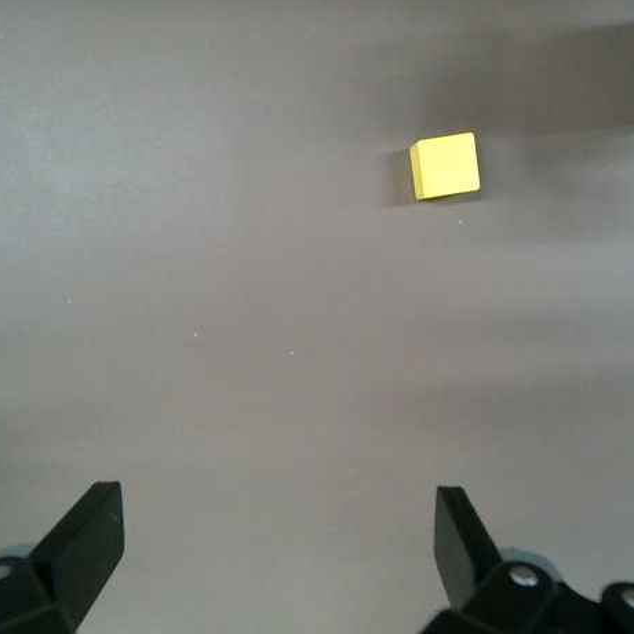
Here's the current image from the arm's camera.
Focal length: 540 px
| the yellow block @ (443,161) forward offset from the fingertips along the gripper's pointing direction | 12.5 in |
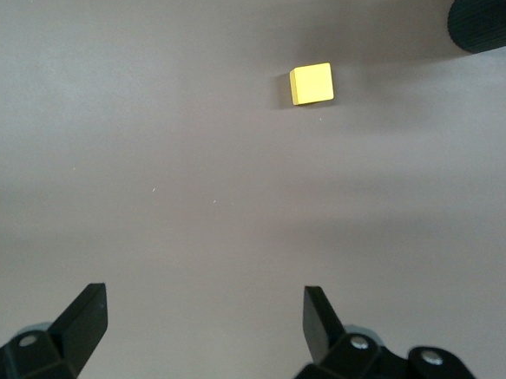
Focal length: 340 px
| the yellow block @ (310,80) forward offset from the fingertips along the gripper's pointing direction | 12.4 in |
